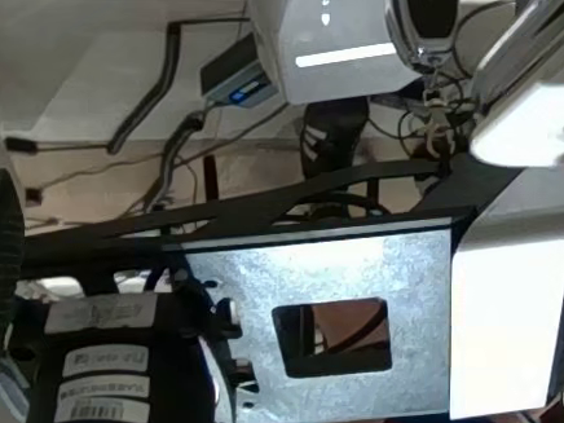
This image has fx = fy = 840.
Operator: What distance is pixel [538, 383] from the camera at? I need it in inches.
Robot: Pixel [538, 383] sits about 16.4 inches away.
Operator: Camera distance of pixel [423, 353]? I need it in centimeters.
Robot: It's 41.2 centimeters away.
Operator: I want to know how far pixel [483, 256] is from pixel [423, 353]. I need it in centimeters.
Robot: I'd say 8.2 centimeters.
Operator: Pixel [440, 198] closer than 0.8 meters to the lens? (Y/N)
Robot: Y
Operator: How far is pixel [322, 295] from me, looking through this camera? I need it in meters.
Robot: That's 0.382 meters.
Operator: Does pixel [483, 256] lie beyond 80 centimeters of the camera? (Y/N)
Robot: N
